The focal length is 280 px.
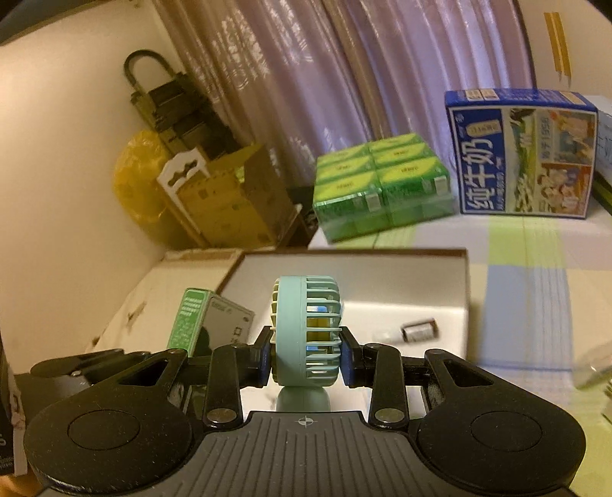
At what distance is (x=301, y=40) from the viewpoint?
1122 mm

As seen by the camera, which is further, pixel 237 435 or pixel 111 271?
pixel 111 271

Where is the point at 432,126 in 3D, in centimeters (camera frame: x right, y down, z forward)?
(64.5, -70.5, 124.1)

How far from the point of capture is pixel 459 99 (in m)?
0.353

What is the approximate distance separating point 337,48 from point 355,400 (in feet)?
4.730

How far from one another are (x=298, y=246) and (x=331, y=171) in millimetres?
865

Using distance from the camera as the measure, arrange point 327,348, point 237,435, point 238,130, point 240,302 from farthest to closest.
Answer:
1. point 238,130
2. point 240,302
3. point 327,348
4. point 237,435

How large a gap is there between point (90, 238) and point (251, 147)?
964 mm

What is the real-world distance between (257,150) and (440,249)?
0.992 metres

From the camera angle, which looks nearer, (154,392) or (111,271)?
(154,392)

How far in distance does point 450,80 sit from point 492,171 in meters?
0.976

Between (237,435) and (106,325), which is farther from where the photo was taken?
(106,325)

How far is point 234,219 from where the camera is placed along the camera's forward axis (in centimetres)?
120.3

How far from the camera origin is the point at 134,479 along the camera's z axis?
0.107 feet

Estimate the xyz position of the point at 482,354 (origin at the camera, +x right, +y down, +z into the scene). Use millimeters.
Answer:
(227, 117, 307)

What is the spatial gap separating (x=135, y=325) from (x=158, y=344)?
28.9 centimetres

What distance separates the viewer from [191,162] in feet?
4.435

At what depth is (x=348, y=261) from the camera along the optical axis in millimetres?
386

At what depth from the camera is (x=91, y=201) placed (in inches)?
45.31

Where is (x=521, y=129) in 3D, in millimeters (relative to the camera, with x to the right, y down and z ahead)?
(338, -214, 318)

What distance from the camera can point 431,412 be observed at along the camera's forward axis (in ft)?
0.183

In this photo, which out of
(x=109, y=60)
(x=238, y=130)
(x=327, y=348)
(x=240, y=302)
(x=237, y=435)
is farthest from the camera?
(x=238, y=130)

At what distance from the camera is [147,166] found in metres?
1.209
